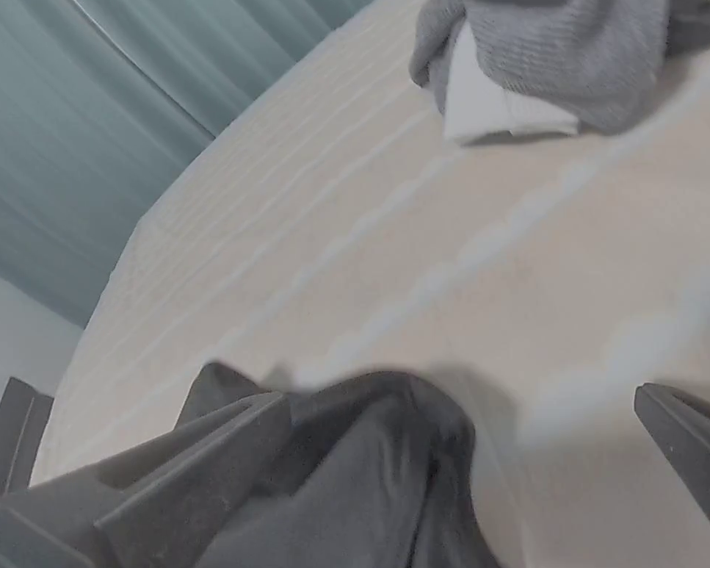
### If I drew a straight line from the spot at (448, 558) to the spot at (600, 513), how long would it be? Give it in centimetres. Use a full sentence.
The real-world distance between the spot at (448, 558) and the spot at (600, 513) is approximately 4.3 cm.

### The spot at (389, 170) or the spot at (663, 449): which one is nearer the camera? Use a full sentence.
Of the two, the spot at (389, 170) and the spot at (663, 449), the one nearest the camera is the spot at (663, 449).

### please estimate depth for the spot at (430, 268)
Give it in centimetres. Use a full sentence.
The spot at (430, 268) has a depth from the camera of 18.0 cm.

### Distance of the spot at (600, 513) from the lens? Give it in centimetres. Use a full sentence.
The distance from the camera to the spot at (600, 513) is 8.6 cm.

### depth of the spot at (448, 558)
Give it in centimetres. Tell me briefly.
The depth of the spot at (448, 558) is 9.6 cm.

